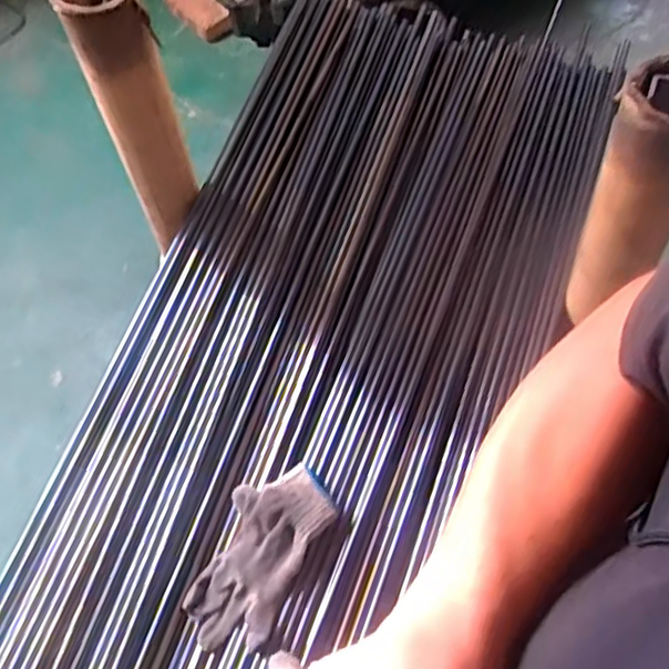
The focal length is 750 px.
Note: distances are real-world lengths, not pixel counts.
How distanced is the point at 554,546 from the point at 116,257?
165.9cm

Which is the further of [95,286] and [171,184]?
[95,286]

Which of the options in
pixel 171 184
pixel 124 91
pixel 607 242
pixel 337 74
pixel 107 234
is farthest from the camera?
pixel 107 234

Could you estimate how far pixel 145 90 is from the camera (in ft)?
2.856

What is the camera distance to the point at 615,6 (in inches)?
81.12

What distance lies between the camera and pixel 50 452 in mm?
1684

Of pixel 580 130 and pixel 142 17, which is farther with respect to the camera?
pixel 580 130

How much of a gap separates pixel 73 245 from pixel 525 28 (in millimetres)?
1633

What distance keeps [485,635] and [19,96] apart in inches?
73.44

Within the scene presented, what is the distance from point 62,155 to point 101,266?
28.0cm

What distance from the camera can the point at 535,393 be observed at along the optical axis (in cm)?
43.3

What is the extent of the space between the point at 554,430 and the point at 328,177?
844mm

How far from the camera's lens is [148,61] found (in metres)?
0.831

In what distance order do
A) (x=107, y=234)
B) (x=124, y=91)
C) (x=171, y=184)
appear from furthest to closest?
(x=107, y=234) > (x=171, y=184) > (x=124, y=91)

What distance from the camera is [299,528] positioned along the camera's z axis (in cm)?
80.7

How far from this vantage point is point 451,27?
1173mm

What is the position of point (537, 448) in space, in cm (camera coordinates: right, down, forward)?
(11.2, 6.2, 40.8)

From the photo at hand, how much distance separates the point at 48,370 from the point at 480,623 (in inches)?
62.89

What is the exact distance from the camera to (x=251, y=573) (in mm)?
793

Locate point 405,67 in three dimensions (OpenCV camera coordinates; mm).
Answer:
(112, -420, 1177)

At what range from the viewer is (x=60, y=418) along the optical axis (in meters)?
1.715

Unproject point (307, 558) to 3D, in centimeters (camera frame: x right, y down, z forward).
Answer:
(-2.9, 24.2, 80.3)

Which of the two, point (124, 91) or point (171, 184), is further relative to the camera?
point (171, 184)
